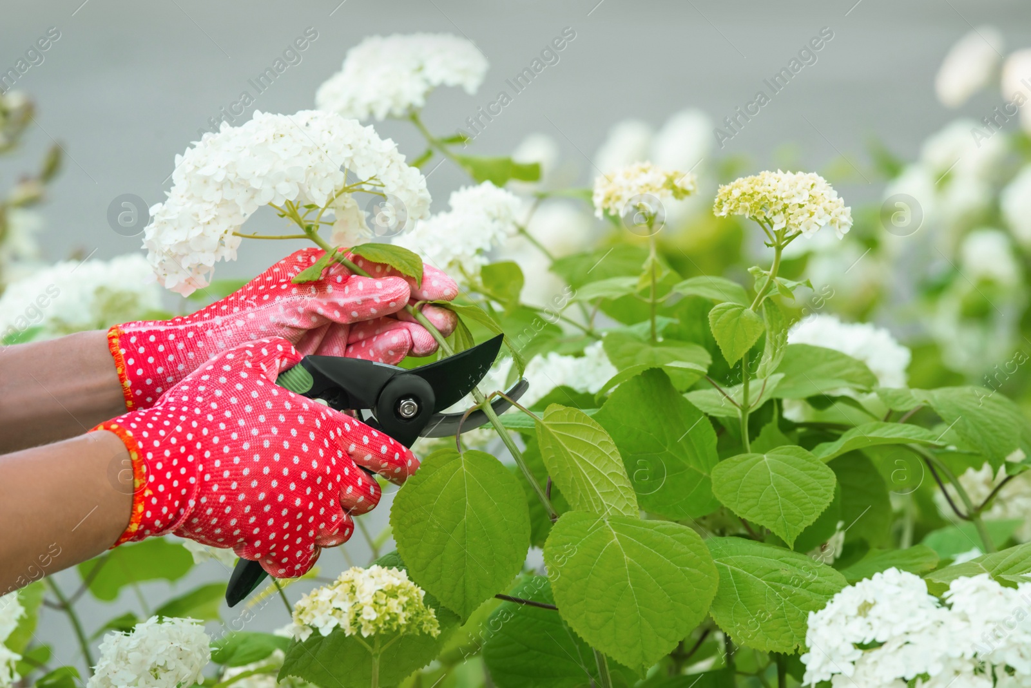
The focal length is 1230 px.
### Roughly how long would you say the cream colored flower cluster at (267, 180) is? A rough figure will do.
~14 cm

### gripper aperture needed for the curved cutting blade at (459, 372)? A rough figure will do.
~2 cm

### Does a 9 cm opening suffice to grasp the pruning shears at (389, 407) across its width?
yes

